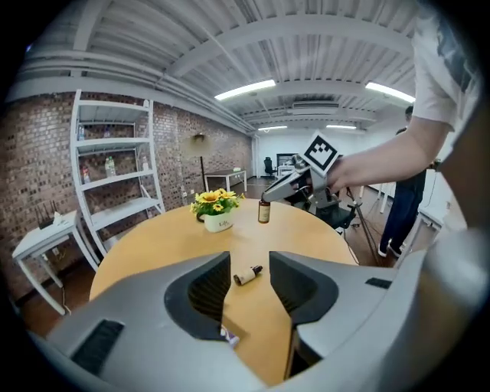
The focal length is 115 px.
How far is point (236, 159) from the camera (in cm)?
480.3
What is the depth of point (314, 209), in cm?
115.2
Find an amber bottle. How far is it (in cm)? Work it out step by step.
Location: (264, 211)
Endpoints: (263, 223), (264, 201)
Span in the image = √((264 - 263)² + (223 - 201)²) = 22 px
Real span ≈ 5.3 cm
Distance = focal length × real span / span in the image = 115 × 5.3 / 22 = 27.7 cm
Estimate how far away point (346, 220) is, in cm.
98.4
